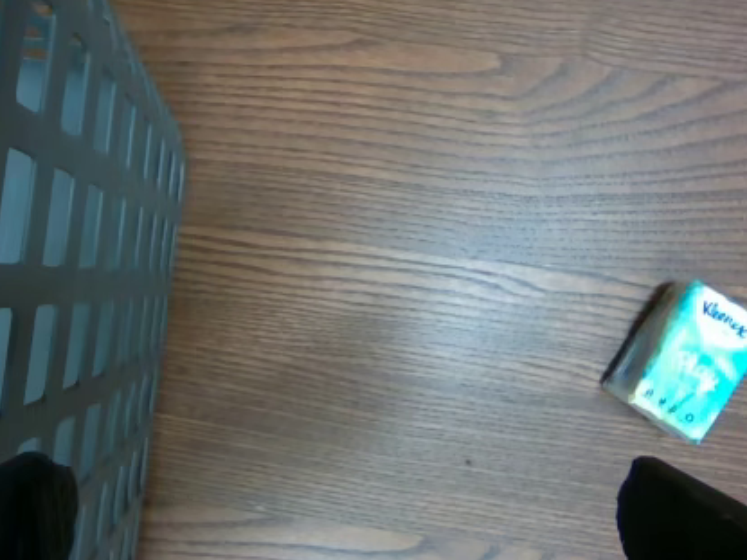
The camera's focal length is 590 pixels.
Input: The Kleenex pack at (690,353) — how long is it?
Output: It's about 75 mm long.
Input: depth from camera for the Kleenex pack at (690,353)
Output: It's about 306 mm away.
